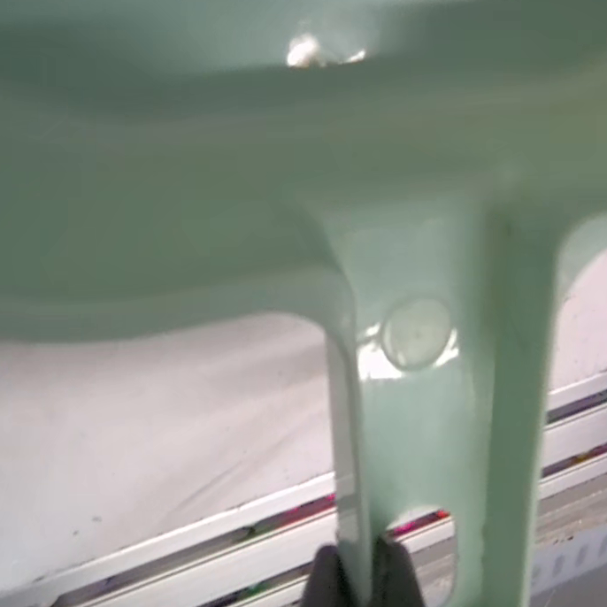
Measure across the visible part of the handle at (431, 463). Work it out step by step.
Physical size: about 2.8 cm
Edge pixels: (336, 469), (539, 458)
Size in pixels = sqrt((539 - 336)^2 + (469 - 458)^2) = 203 px
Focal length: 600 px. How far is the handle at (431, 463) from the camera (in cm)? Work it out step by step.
Depth = focal length * physical size / size in pixels = 600 * 2.8 / 203 = 8.3 cm
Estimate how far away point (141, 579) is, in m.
0.16
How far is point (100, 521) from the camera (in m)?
0.13
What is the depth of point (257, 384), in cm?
12.5
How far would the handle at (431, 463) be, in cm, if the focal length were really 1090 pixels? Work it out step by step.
Depth = focal length * physical size / size in pixels = 1090 * 2.8 / 203 = 15.0 cm
